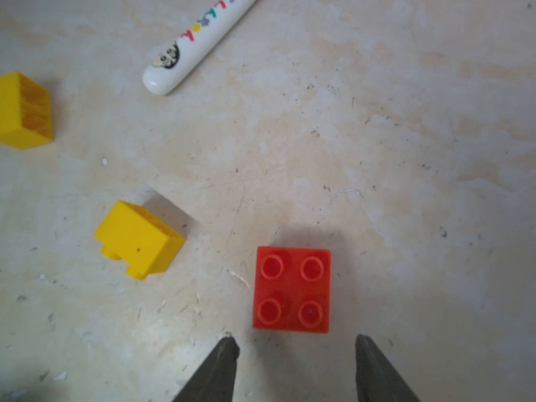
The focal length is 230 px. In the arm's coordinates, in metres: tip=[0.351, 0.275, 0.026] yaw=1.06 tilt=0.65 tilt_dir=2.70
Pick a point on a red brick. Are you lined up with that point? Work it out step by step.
Red brick: pixel (292, 288)
Where the gripper would land if it went straight down: (299, 332)
Offset right in the picture ≈ -0.001 m
Offset up in the picture ≈ 0.021 m
Picture right, in the arm's axes = (cos(yaw), sin(yaw)) = (cos(1.06), sin(1.06)) = (0.489, 0.872)
Picture up, in the arm's axes = (-sin(yaw), cos(yaw)) = (-0.872, 0.489)
Move = offset right * picture right + offset up * picture up = -0.001 * (0.489, 0.872) + 0.021 * (-0.872, 0.489) = (-0.019, 0.009) m
New position = tip + move = (0.351, 0.275) + (-0.019, 0.009) = (0.332, 0.284) m
Distance to move = sqrt((-0.019)^2 + 0.009^2) = 0.021 m
Lined up (within 0.02 m)? 0.021 >= 0.02, so no
